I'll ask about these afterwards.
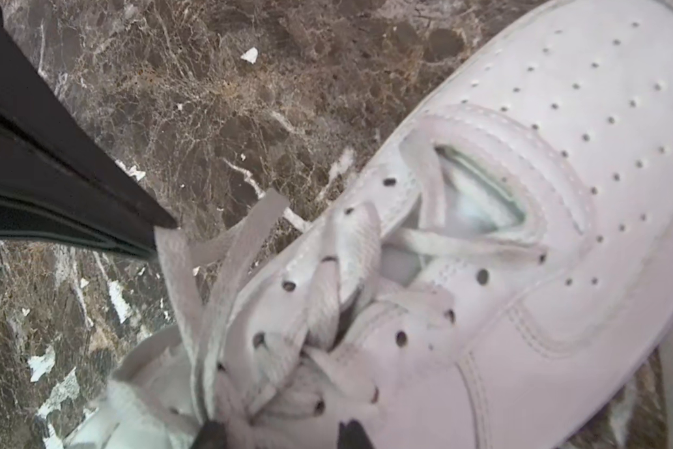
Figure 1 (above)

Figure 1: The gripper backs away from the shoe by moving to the left.
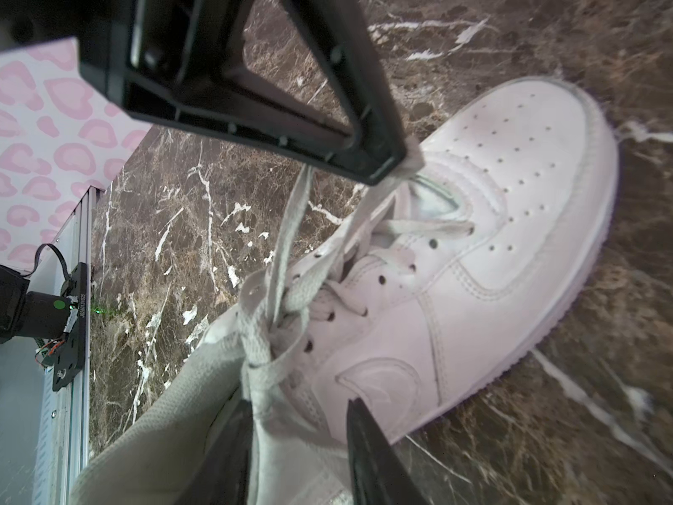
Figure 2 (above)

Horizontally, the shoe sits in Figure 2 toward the right.
